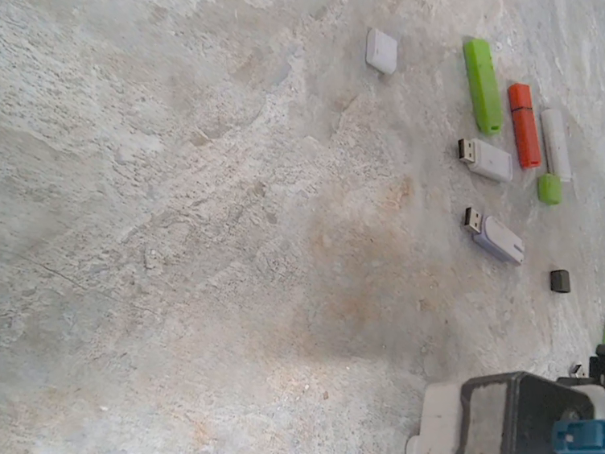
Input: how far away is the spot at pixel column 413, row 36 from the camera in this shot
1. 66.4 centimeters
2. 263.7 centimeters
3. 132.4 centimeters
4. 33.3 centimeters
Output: 4.
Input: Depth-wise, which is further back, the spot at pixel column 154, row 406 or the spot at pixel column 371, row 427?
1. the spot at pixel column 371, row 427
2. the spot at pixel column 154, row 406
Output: 1.
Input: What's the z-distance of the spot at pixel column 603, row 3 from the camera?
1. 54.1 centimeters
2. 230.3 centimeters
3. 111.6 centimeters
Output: 1.
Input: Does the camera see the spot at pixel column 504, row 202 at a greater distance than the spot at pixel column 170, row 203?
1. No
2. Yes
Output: 2.
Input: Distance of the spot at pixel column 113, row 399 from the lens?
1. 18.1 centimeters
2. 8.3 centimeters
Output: 1.
